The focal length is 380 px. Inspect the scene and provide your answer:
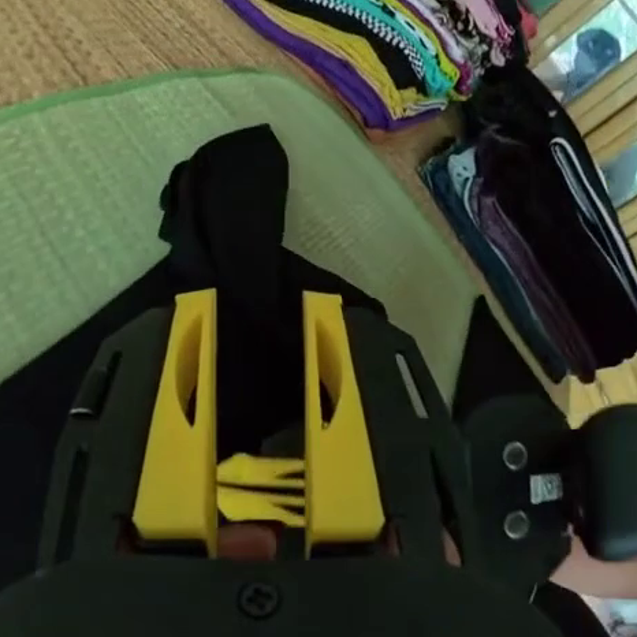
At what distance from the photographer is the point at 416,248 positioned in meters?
0.568

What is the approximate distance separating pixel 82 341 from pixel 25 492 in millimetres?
104

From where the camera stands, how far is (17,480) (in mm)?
159

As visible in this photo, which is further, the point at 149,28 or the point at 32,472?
the point at 149,28

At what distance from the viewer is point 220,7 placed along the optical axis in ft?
1.853

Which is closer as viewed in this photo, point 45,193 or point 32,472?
point 32,472

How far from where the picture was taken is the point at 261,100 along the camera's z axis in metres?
0.480

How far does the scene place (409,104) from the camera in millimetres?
602

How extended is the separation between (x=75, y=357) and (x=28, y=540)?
0.117m

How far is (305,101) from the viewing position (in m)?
0.557

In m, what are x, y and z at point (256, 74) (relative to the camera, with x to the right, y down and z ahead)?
(-0.084, -0.372, 0.509)

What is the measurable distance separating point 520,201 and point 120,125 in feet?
2.025

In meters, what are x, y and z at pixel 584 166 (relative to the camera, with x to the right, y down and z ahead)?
(0.499, -0.271, 0.589)

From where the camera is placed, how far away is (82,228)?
0.247 meters

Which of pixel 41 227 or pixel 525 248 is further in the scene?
pixel 525 248

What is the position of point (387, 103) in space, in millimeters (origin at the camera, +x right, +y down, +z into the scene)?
(125, -358, 585)

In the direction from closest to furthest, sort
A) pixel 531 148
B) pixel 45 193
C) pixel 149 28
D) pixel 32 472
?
pixel 32 472 < pixel 45 193 < pixel 149 28 < pixel 531 148

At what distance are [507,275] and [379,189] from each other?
0.298 meters

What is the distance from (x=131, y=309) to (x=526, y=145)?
26.53 inches

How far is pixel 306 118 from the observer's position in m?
0.535

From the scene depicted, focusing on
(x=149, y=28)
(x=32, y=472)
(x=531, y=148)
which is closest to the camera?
(x=32, y=472)

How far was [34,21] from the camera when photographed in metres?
0.286

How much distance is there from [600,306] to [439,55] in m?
0.527
